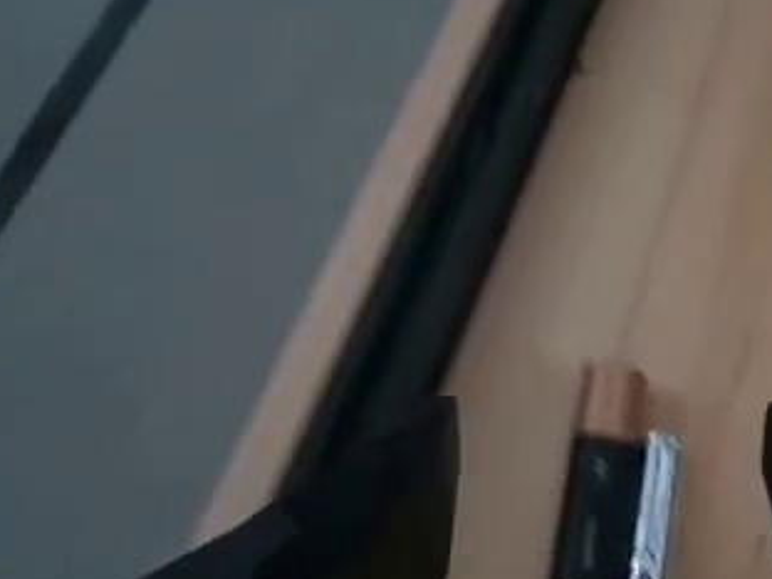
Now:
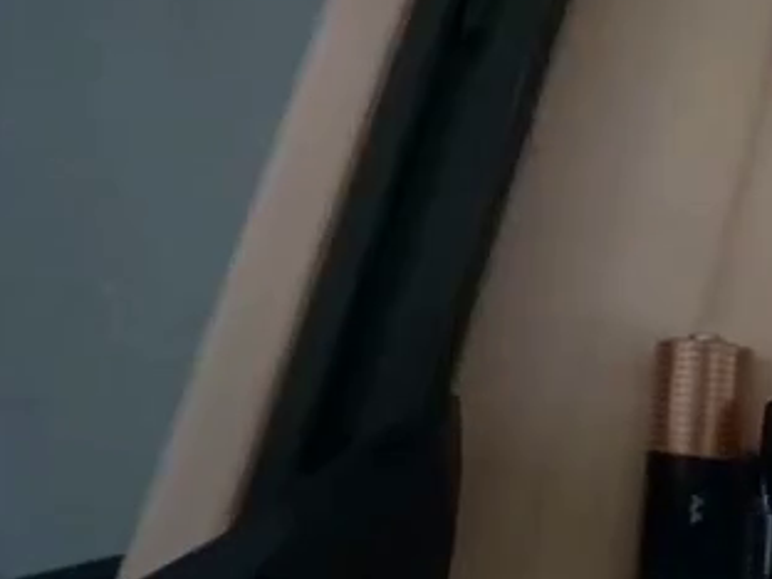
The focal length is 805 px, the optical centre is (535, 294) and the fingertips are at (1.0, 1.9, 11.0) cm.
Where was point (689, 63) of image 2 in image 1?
[615, 196]
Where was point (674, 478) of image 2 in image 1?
[587, 450]
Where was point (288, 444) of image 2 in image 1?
[320, 439]
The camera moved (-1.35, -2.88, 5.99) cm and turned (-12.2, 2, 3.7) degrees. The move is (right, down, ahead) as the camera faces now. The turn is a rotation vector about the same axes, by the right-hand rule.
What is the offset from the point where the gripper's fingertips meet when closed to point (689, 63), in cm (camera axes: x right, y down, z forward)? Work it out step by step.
Match in image 1: (615, 196)
Lens distortion: small
Without the rotation = (615, 196) rotated by (12.2, -2, -3.7) degrees = (577, 11)
Parallax in x = 577 - 689 = -112 px
Pixels from centre = 577 - 535 = 42 px
Depth = (focal length * move right - pixels from centre * move ahead) / parallax = (805 * (-1.35) - 42 * 5.99) / (-112) = (-1086.75 - 251.58) / (-112) = -1338.33 / (-112) = 11.9 cm
Right of the camera = (x - centre x) * depth / focal length = (689 - 535) * 11.9 / 805 = 2.3 cm
Down from the camera = (y - centre y) * depth / focal length = (63 - 294) * 11.9 / 805 = -3.4 cm
Offset = (right, down, depth) - fingertips = (2.3, -3.4, 11.9) - (1.0, 1.9, 11.0) = (1.3, -5.3, 0.9) cm
Is that point where the fingertips would close? no
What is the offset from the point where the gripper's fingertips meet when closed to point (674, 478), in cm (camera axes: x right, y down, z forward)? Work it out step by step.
Match in image 1: (587, 450)
Lens distortion: small
Without the rotation = (587, 450) rotated by (12.2, -2, -3.7) degrees = (562, 274)
Parallax in y = 274 - 478 = -204 px
Pixels from centre = 274 - 294 = -20 px
Depth = (focal length * move down - pixels from centre * move ahead) / parallax = (805 * (-2.88) - (-20) * 5.99) / (-204) = (-2318.4 - (-119.8)) / (-204) = -2198.6 / (-204) = 10.8 cm
Right of the camera = (x - centre x) * depth / focal length = (674 - 535) * 10.8 / 805 = 1.9 cm
Down from the camera = (y - centre y) * depth / focal length = (478 - 294) * 10.8 / 805 = 2.5 cm
Offset = (right, down, depth) - fingertips = (1.9, 2.5, 10.8) - (1.0, 1.9, 11.0) = (0.9, 0.6, -0.2) cm
Is that point where the fingertips would close? yes
